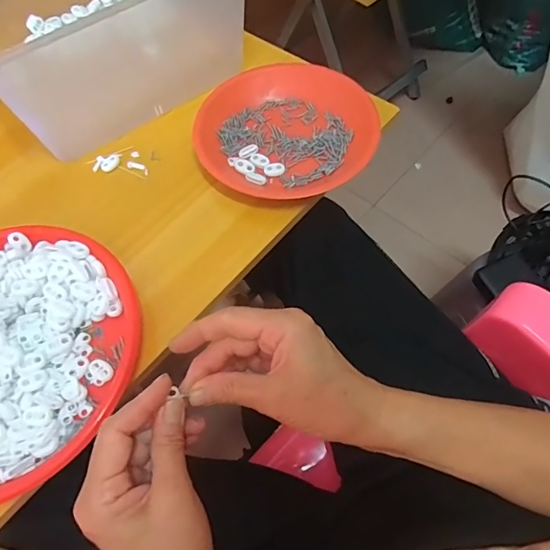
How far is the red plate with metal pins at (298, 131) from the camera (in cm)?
48.3
